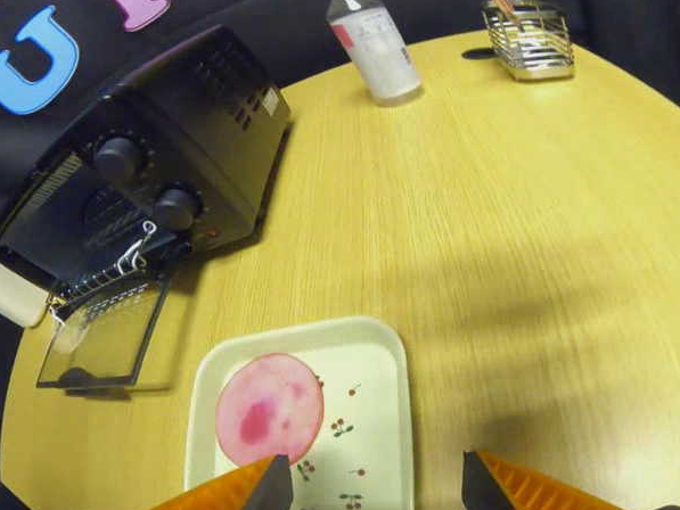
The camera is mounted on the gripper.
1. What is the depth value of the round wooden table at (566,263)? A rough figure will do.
The camera is 19 cm from the round wooden table at (566,263).
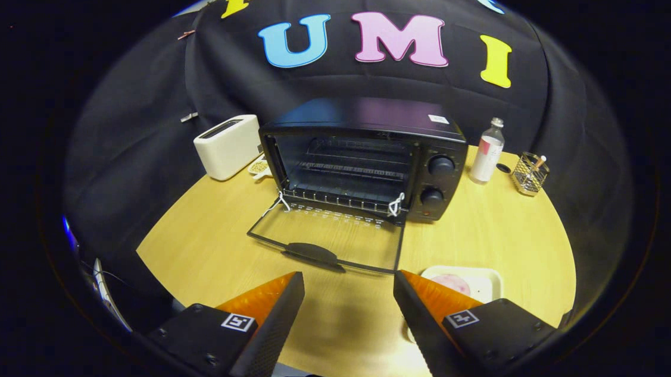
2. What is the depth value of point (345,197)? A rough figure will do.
The camera is 34 cm from point (345,197).
